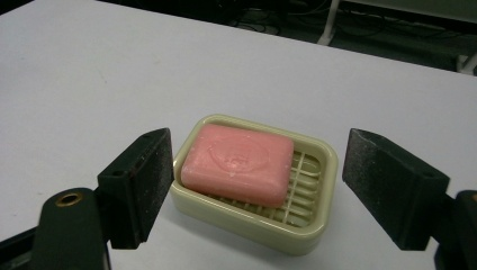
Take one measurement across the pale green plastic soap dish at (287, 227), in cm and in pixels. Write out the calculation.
Physical span ≈ 8.9 cm
Opposite edges: (238, 233), (269, 126)
Span in pixels = √((269 - 238)² + (233 - 126)²) = 111 px
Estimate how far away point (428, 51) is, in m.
1.45
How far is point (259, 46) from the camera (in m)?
0.35
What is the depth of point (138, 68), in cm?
32.9
